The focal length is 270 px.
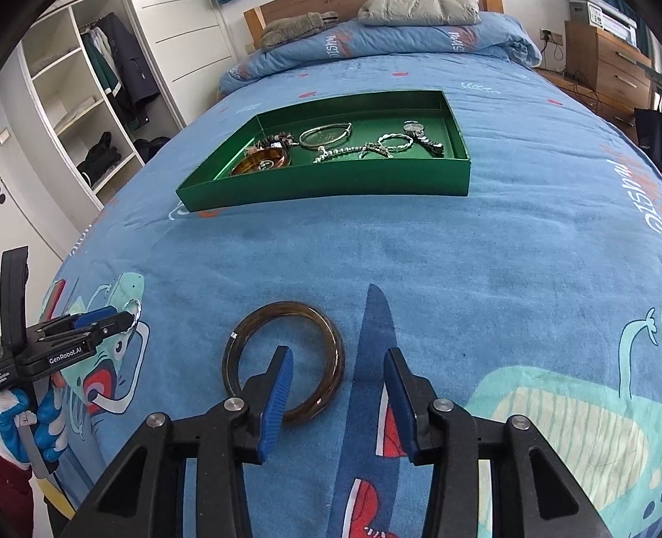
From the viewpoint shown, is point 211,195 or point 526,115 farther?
point 526,115

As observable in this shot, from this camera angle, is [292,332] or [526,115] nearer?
[292,332]

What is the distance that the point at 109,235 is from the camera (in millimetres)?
384

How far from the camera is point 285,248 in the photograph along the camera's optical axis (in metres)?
0.20

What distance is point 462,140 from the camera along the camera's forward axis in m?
0.19

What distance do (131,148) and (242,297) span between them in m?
1.41

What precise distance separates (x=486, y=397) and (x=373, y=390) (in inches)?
2.30

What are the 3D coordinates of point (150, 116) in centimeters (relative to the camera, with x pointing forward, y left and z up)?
(116.5, 110.4, 94.4)

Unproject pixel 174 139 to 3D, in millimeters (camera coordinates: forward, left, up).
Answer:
(740, 543, 458)

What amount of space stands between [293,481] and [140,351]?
7.00 inches

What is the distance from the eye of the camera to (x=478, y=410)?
103mm

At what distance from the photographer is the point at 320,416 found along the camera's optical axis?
123mm

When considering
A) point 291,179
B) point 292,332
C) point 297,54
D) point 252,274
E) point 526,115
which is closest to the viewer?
point 292,332

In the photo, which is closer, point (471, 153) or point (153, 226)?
point (471, 153)

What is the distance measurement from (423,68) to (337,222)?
728mm

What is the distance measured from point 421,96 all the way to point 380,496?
42.7 cm

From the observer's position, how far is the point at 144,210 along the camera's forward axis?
0.37m

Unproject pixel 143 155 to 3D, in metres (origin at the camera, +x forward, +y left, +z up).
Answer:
(1.144, 1.058, 0.657)

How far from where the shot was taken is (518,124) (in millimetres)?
269

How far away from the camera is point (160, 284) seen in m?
0.23

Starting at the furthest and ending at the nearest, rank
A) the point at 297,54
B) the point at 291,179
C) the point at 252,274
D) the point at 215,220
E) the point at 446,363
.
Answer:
the point at 297,54
the point at 215,220
the point at 291,179
the point at 252,274
the point at 446,363

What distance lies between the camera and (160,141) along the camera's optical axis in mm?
1252

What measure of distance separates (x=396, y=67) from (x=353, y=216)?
729 mm
